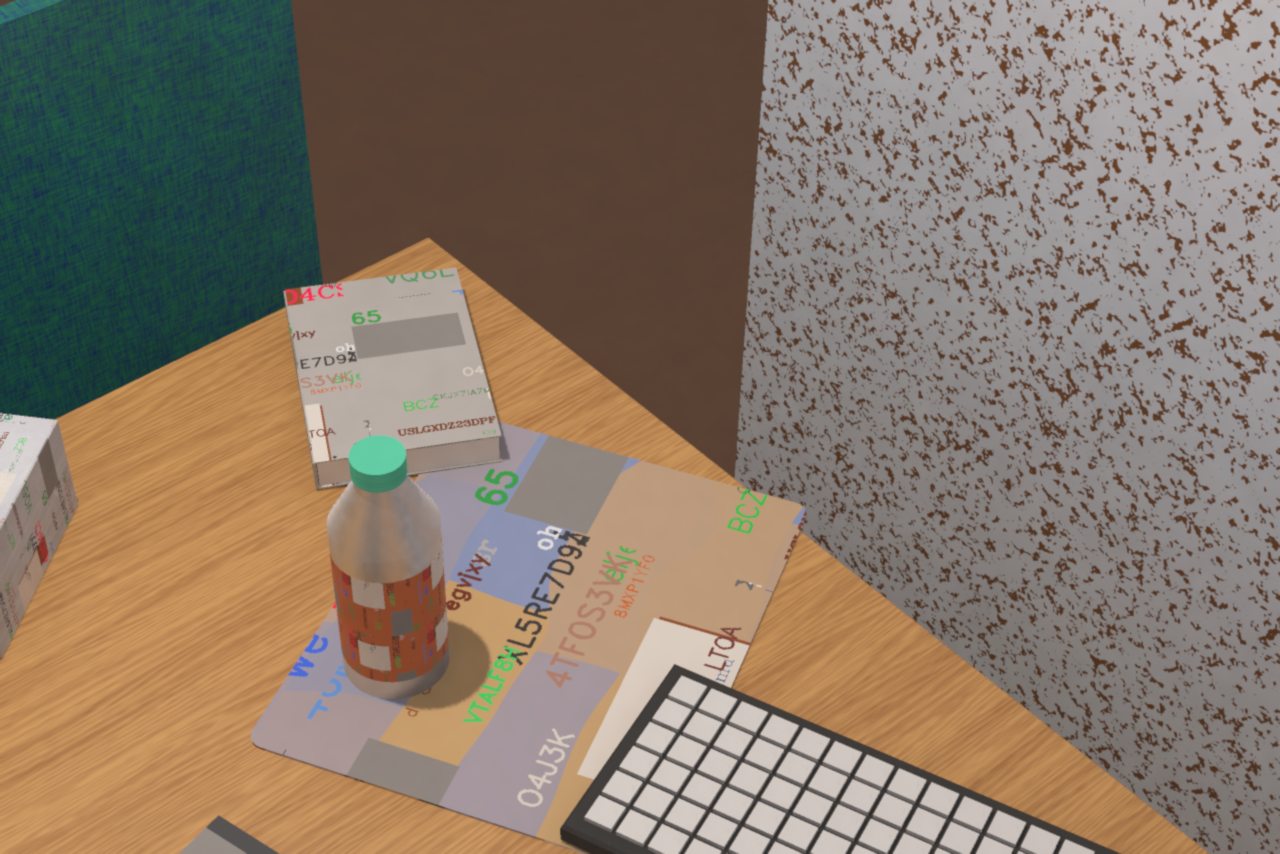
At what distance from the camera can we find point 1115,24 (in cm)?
134.3

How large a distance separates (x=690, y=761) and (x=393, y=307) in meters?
0.420

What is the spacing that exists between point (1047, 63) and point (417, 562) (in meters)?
0.604

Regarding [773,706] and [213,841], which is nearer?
[213,841]

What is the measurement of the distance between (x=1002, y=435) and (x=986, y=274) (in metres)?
0.144

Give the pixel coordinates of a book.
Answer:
[391,373]

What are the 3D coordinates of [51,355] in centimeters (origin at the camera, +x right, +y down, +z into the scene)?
(-43.9, -5.3, 152.2)

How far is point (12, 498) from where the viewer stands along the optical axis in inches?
45.92

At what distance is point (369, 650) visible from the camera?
1.129m

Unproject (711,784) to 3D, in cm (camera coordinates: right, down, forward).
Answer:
(3.8, 19.2, 109.5)

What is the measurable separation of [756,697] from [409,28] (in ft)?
6.744

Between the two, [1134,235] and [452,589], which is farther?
[1134,235]

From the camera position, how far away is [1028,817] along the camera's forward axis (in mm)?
1087

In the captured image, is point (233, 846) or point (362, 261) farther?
point (362, 261)

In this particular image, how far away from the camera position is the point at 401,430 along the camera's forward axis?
128.4 centimetres

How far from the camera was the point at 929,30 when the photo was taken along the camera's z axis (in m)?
1.481

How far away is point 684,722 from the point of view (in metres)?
1.129

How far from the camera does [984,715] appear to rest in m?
1.158
